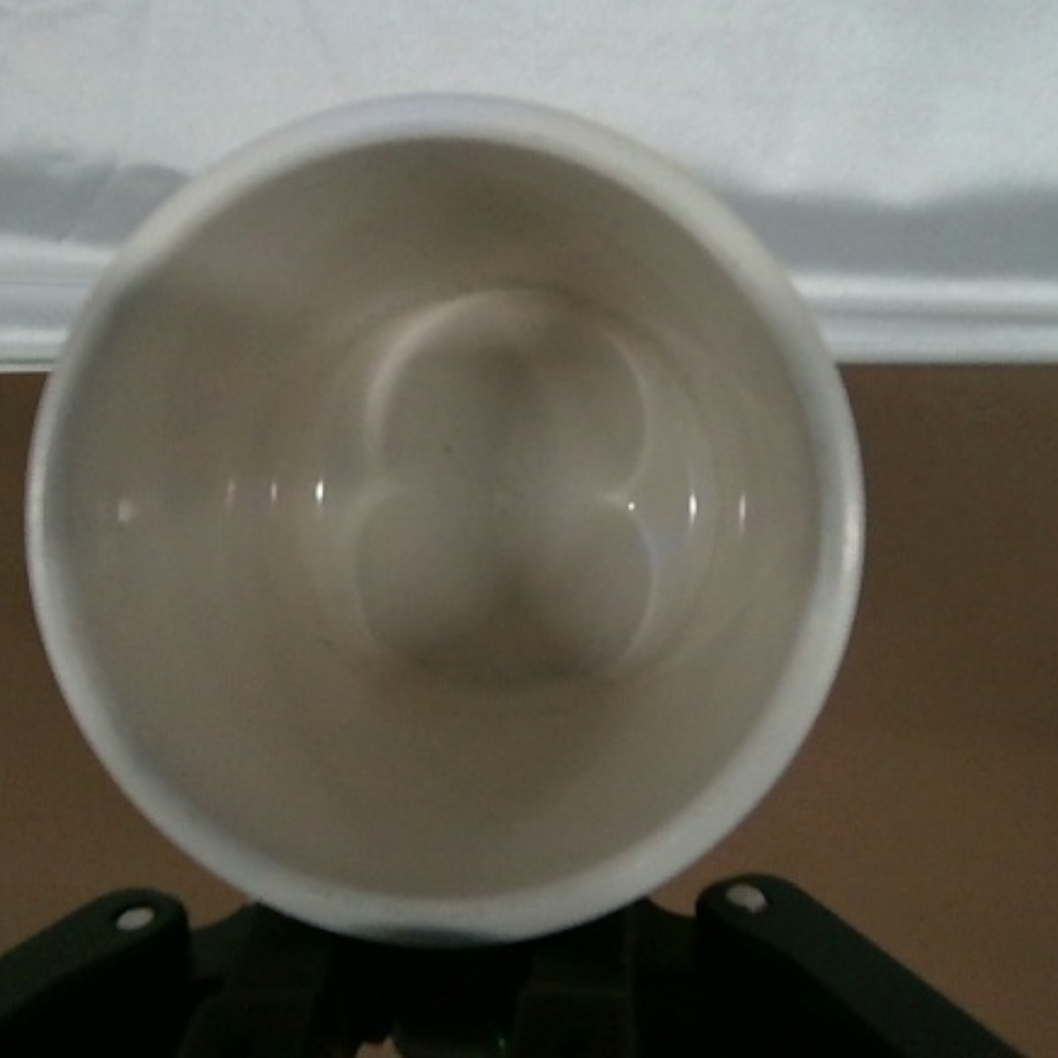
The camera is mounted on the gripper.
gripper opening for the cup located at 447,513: 9.0 centimeters
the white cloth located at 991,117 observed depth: 26.6 centimeters
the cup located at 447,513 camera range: 16.8 centimeters
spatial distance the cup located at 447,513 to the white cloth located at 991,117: 20.8 centimeters
